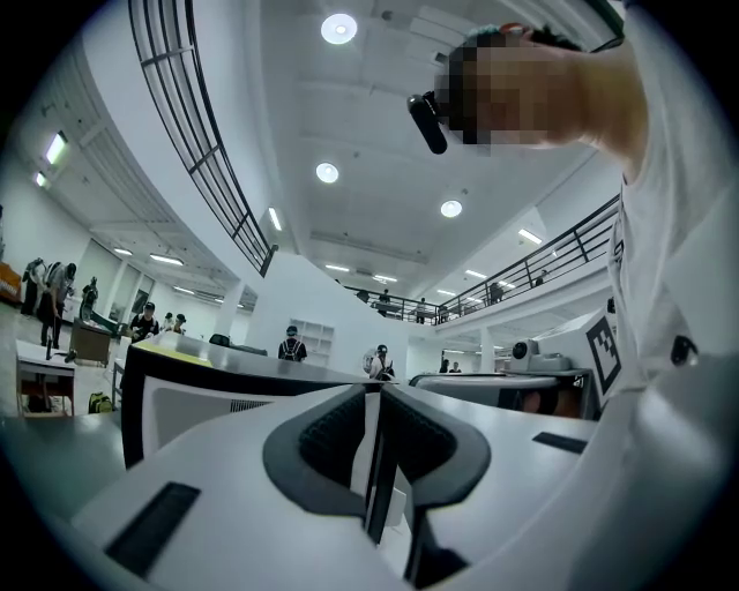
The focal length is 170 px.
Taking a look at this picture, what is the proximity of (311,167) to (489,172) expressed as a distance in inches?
161.36

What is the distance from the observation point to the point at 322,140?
290.9 centimetres

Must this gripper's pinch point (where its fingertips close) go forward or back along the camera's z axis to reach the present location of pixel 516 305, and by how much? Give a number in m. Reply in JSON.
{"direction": "forward", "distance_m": 2.827}

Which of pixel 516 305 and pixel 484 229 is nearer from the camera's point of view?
pixel 516 305

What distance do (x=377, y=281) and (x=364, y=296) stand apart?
1.081 m

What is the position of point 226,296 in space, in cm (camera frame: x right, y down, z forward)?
(-294.1, -2.7, 292.0)

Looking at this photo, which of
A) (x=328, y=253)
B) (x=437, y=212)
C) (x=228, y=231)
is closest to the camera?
(x=228, y=231)

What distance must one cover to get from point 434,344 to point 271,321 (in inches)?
196.89

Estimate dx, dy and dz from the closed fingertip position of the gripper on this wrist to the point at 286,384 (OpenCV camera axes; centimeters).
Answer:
(-11.5, 5.7, 8.2)

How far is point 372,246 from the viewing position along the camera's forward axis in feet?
18.961

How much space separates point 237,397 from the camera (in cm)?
14.3

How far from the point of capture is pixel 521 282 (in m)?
3.248

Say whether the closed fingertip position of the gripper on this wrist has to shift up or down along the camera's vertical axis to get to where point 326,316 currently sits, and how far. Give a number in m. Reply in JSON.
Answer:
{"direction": "down", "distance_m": 0.396}

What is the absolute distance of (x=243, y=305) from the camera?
377.9cm

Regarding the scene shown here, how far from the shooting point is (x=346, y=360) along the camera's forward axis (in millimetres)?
3640

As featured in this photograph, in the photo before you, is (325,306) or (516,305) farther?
(325,306)

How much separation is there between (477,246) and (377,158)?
12.394 feet

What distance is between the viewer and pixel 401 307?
6136 mm

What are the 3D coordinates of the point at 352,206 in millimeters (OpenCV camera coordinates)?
(-538, -2513, 4432)

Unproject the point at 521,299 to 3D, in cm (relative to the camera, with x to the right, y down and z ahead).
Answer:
(293.3, 4.2, 281.6)

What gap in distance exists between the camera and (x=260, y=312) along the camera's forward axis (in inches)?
138.15

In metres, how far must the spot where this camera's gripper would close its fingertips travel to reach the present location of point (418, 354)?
5.875

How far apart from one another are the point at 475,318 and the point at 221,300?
6.497 meters

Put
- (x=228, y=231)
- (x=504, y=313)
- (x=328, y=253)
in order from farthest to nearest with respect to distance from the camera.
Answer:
(x=328, y=253) > (x=504, y=313) > (x=228, y=231)

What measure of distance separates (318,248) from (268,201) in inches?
104.13

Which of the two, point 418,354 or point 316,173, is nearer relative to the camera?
point 316,173

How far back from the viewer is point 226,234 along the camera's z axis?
2.370 m
